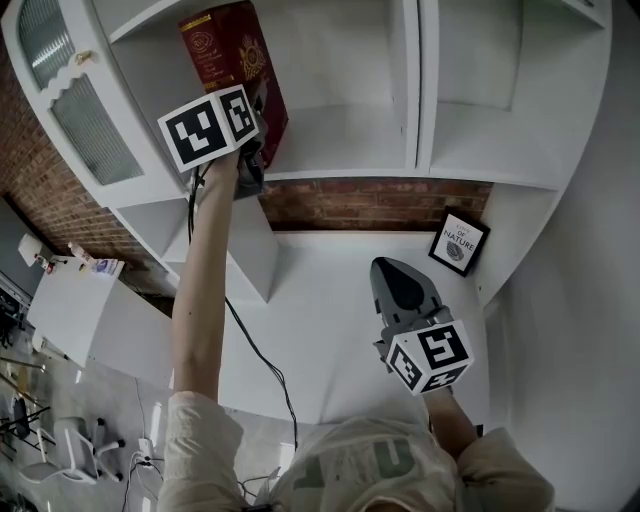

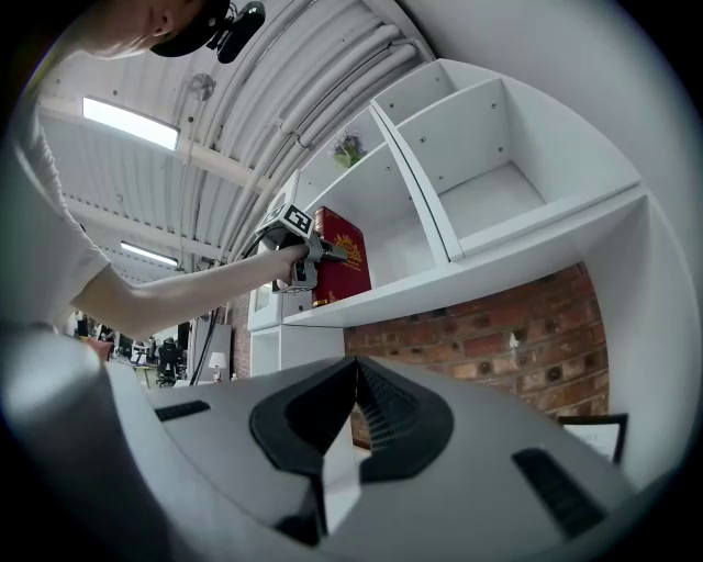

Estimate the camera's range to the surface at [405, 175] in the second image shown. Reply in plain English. The camera is 24.1 cm from the surface at [405, 175] in the second image shown.
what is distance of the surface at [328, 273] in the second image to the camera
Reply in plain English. I'd estimate 35.6 cm.
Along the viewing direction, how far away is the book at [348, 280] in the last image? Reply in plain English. Roughly 39.8 cm.
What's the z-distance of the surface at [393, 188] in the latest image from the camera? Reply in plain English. The depth is 41.2 cm.
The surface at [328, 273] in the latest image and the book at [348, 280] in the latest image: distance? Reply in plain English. Somewhere around 6.1 cm.
